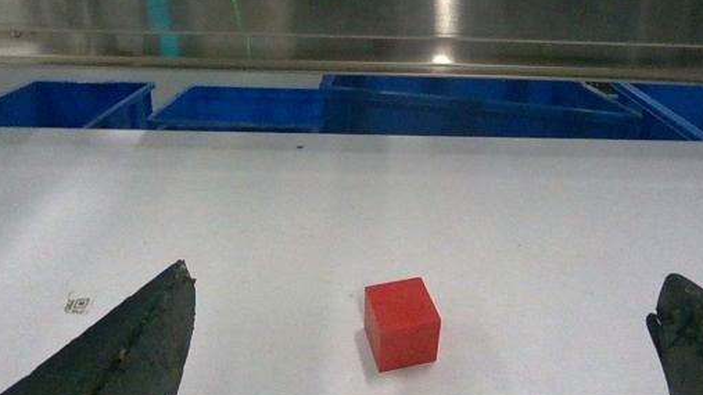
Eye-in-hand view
(1) How much is the width of the magnetic block (inches)? Digits only.
Solution: 1.7
(2) Length of the straight line joining the magnetic block and the white table (inches)? Digits only.
Solution: 8.5
(3) Which one is more distant from the lens: the white table or the magnetic block?
Solution: white table
